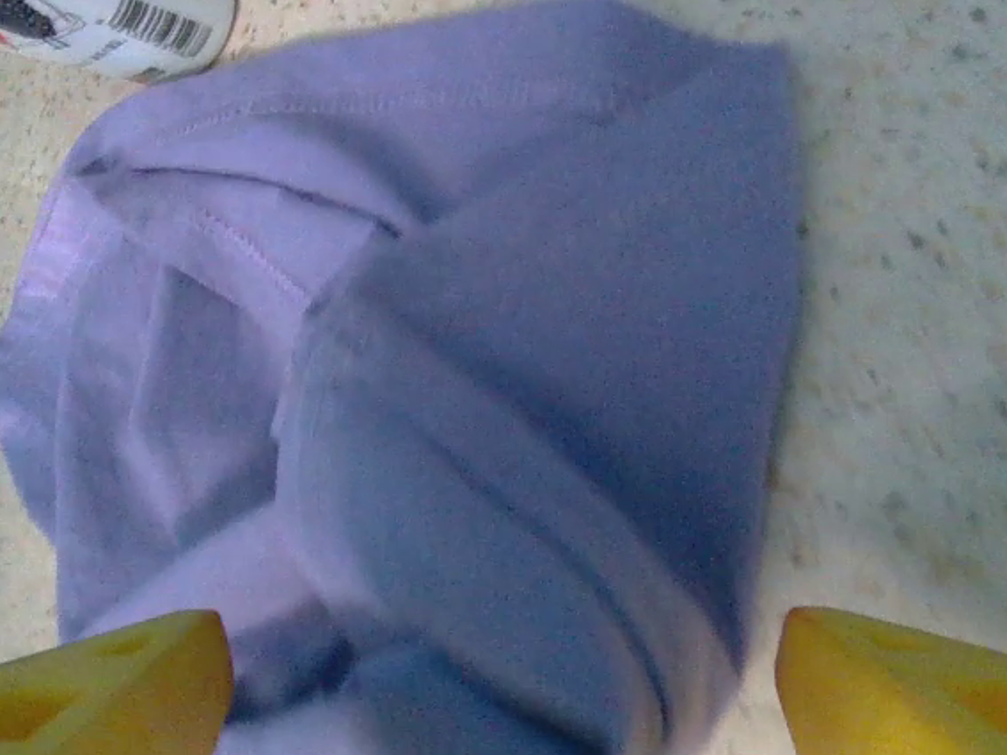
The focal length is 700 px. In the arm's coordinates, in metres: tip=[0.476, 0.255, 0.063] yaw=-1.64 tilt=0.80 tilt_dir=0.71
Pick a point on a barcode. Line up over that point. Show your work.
Barcode: pixel (160, 27)
Where the gripper would land: (549, 626)
Offset right in the image: about -0.128 m
Offset up in the image: about 0.143 m
Image right, in the arm's axes = (cos(yaw), sin(yaw)) = (cos(-1.64), sin(-1.64)) = (-0.069, -0.998)
Image up, in the arm's axes = (-sin(yaw), cos(yaw)) = (0.998, -0.069)
Move = offset right * image right + offset up * image up = -0.128 * (-0.069, -0.998) + 0.143 * (0.998, -0.069) = (0.152, 0.118) m
New position = tip + move = (0.476, 0.255) + (0.152, 0.118) = (0.628, 0.373) m
Distance to move = sqrt(0.152^2 + 0.118^2) = 0.192 m
Lined up before the move (within 0.02 m)? 0.192 >= 0.02, so no
